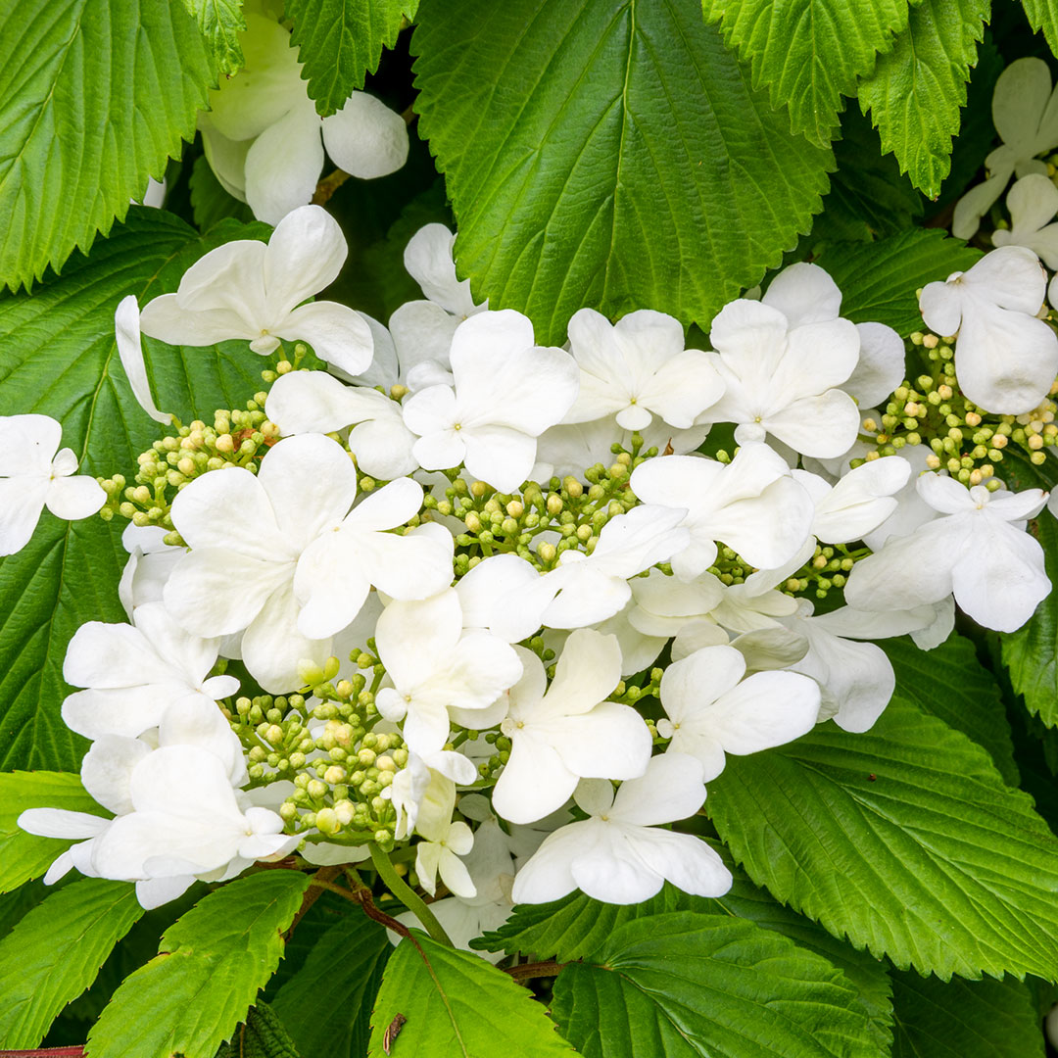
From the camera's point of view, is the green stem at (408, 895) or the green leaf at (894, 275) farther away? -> I think the green leaf.
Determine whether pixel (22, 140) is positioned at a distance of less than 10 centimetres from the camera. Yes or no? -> no
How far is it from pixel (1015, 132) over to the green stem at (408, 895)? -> Estimated: 17.8 centimetres.
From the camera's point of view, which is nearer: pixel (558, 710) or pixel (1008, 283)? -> Pixel (558, 710), I think.
